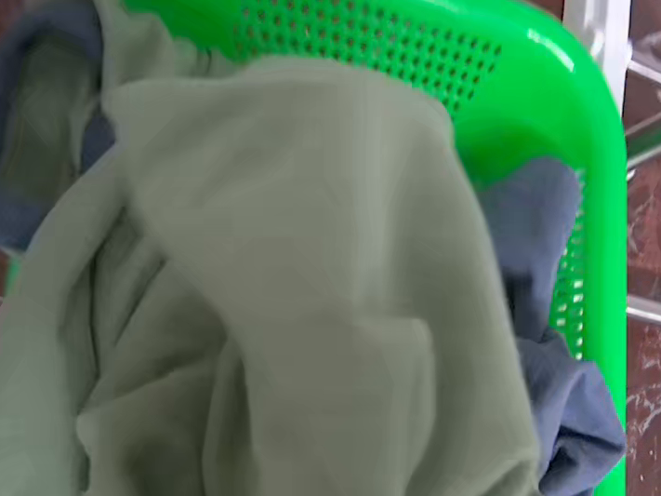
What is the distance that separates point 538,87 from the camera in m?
0.332

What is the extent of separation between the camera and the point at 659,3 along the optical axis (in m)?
0.476

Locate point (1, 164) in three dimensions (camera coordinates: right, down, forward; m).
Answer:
(-0.110, -0.025, 0.243)

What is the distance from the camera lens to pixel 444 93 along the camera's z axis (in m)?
0.357

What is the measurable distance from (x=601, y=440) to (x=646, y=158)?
16.7 centimetres

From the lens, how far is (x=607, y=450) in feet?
0.835

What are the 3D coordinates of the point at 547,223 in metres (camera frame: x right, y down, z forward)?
(0.109, -0.011, 0.300)

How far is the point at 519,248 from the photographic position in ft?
0.976

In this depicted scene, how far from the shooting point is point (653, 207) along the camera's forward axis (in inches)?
17.27

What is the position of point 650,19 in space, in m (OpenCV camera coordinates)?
(0.250, -0.166, 0.469)

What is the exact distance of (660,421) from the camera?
0.408 metres

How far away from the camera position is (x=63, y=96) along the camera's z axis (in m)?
0.244

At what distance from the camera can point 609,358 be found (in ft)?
0.954
